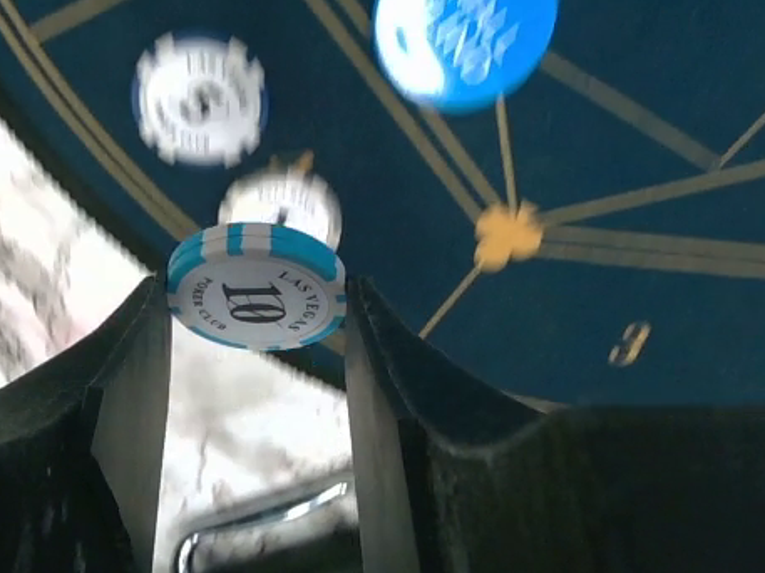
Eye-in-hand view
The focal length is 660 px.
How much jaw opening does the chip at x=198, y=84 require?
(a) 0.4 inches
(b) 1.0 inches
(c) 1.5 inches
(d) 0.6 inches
(c) 1.5 inches
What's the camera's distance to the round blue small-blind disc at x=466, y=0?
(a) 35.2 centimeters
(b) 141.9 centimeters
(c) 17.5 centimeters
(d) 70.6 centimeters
(c) 17.5 centimeters
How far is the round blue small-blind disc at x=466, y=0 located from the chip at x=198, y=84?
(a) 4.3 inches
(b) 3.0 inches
(b) 3.0 inches
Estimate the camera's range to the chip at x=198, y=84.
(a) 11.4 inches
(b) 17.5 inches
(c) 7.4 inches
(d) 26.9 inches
(c) 7.4 inches
